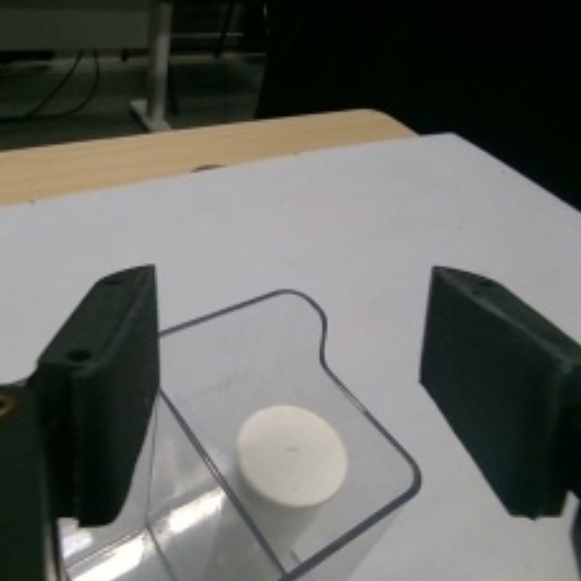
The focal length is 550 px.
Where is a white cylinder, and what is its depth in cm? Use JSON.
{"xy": [293, 460], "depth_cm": 13.4}
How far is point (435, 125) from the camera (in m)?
0.951
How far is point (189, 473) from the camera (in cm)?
14.3
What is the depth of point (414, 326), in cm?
31.4
